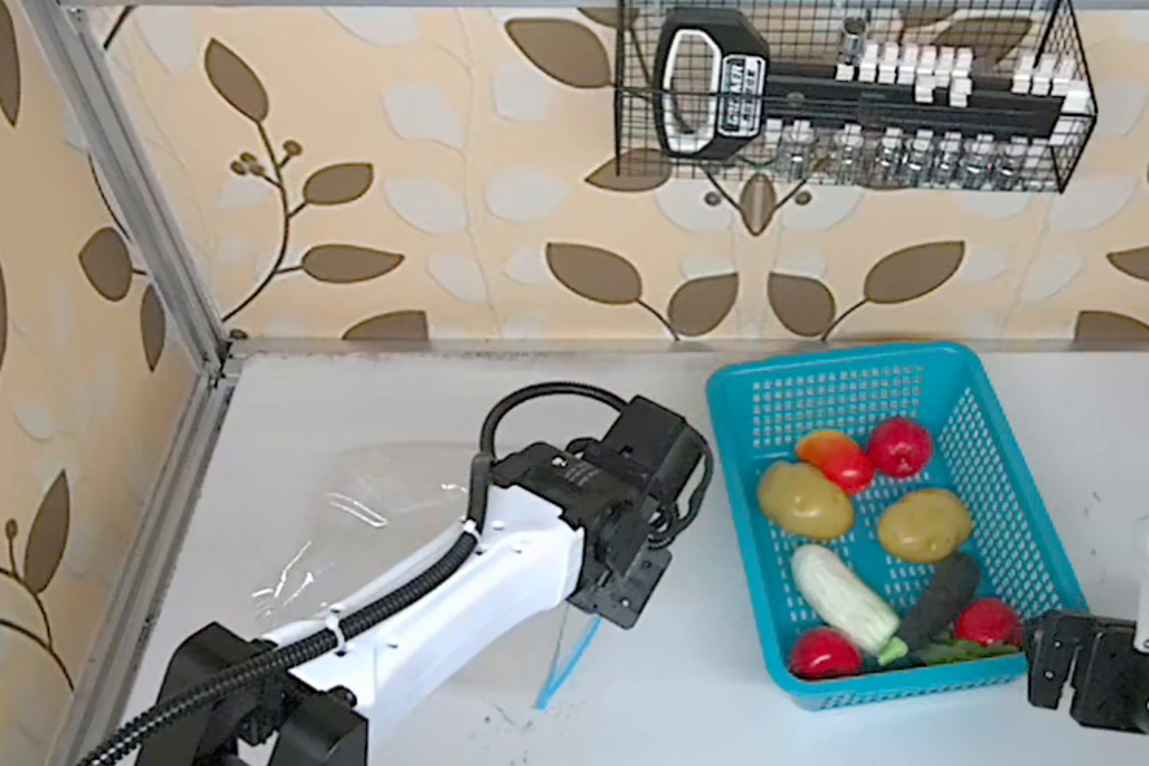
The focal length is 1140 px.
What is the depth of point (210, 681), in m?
0.480
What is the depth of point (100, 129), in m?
1.028
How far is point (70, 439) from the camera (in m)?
1.009
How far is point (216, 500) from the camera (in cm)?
112.2
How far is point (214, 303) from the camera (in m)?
1.230
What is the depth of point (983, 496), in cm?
103.6
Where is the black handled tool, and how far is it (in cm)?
(718, 84), 84.7 cm
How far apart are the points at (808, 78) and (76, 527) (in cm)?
73.8
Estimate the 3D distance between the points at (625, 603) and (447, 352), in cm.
51.2
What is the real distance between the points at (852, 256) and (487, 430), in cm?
53.3
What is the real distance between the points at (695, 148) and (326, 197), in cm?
42.8
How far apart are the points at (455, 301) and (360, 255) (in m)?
0.107
